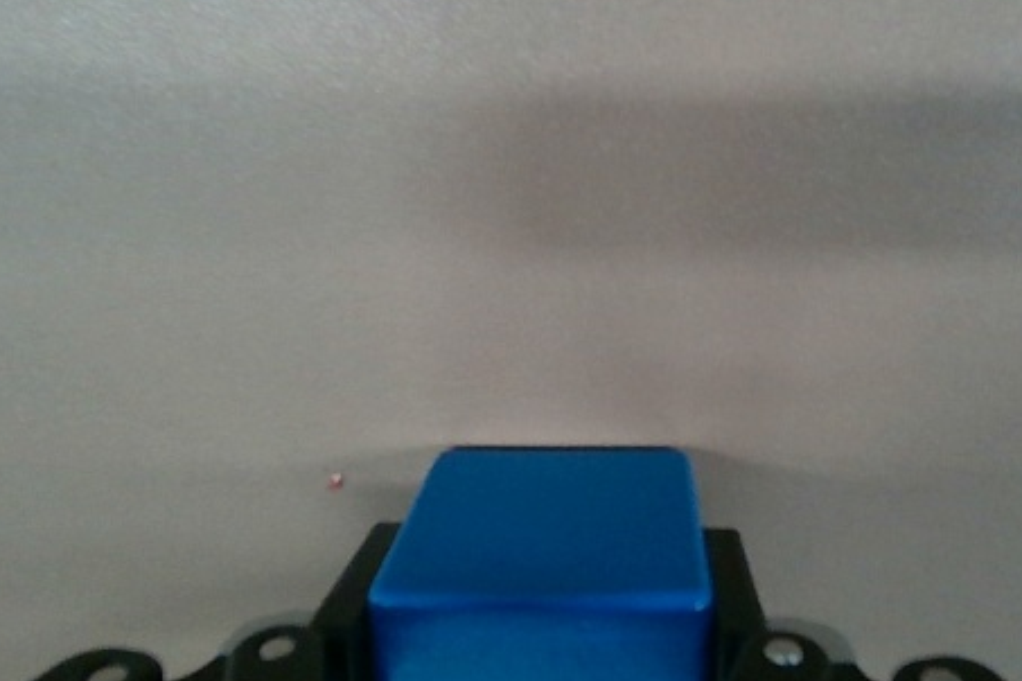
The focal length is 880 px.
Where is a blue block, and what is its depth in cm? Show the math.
Pixel: (540, 628)
Edges: (371, 622), (711, 622)
Size in the image = 711 − 371 = 340 px
True size ≈ 4.9 cm
Distance from the camera = focal length × true size ÷ size in the image = 880 × 4.9 ÷ 340 = 12.7 cm
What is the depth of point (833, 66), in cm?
15.4
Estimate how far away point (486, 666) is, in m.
0.125
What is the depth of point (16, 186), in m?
0.161
